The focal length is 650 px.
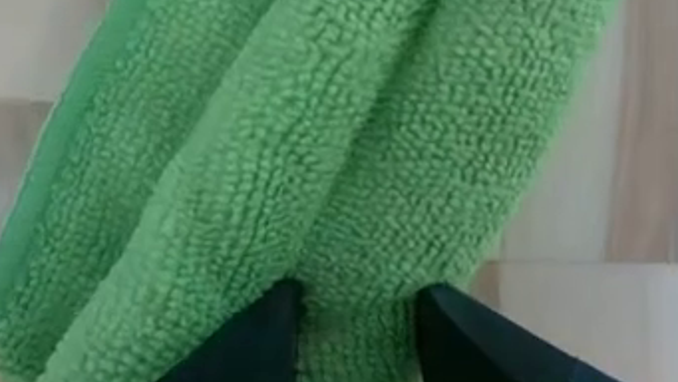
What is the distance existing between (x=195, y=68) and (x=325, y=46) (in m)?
0.021

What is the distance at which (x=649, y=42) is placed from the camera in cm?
11.2

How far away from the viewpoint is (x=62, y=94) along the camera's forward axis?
9.5 centimetres

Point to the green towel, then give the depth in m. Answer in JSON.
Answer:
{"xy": [356, 241], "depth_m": 0.097}

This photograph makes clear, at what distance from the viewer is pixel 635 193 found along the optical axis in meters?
0.113

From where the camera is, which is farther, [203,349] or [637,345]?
[637,345]

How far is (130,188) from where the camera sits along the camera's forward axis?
0.095 meters

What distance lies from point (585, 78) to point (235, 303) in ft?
0.221

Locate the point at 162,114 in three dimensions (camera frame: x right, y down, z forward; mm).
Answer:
(-27, -12, 96)

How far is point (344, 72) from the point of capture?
0.303 ft

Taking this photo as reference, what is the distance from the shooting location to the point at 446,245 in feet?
0.324

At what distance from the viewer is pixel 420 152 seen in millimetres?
97

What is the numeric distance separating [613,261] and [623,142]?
20mm

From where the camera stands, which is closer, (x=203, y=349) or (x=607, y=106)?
(x=203, y=349)

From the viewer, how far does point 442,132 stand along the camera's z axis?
9.7 cm

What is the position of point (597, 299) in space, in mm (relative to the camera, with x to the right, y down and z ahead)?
(44, 18, 113)
